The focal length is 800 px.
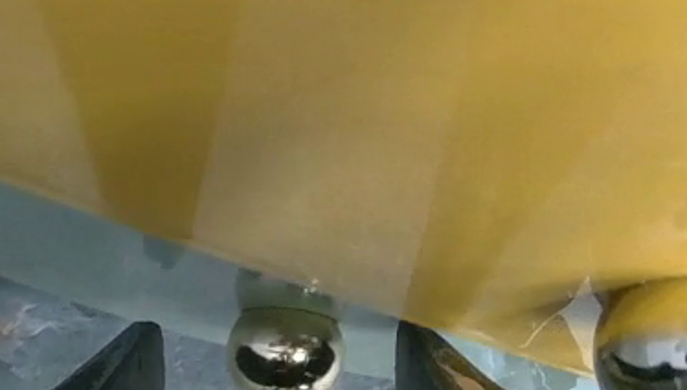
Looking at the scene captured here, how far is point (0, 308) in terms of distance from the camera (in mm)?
173

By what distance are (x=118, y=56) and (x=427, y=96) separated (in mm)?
29

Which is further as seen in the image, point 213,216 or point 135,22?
point 213,216

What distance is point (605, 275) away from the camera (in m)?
0.098

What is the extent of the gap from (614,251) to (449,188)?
0.073 feet

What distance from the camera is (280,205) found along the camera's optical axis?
9.3 cm

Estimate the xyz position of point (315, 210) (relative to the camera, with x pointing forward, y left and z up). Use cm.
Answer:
(9.3, 0.4, -0.2)

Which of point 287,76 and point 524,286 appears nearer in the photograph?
point 287,76

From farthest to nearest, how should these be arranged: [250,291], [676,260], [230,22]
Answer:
[250,291], [676,260], [230,22]

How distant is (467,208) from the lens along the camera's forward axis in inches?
3.52

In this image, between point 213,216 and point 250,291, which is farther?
point 250,291

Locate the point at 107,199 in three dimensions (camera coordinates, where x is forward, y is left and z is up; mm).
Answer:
(95, 29, -1)

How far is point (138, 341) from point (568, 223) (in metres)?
0.072

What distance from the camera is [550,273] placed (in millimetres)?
99

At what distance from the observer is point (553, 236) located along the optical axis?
0.092m

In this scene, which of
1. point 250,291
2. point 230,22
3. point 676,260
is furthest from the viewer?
point 250,291

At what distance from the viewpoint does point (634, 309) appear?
0.095 meters

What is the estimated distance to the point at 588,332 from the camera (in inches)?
4.47

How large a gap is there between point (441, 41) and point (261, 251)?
43 millimetres

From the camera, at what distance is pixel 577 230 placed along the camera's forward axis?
0.091 meters

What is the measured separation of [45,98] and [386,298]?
54 millimetres

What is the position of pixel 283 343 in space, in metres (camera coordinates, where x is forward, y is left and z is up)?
(0.139, 0.011, -0.026)
